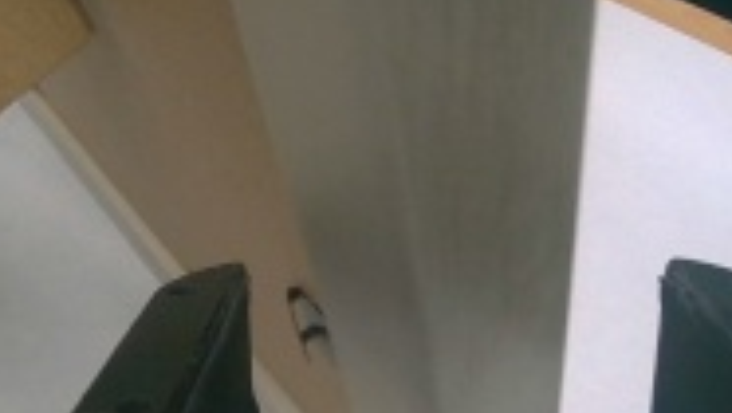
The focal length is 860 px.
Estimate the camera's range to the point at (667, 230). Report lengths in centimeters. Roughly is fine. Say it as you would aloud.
thirty-one centimetres
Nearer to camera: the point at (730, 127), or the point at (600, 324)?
the point at (600, 324)
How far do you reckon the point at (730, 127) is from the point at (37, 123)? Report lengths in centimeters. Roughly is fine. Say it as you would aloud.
twenty-eight centimetres
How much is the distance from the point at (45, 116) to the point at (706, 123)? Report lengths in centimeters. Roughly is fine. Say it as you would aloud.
twenty-seven centimetres
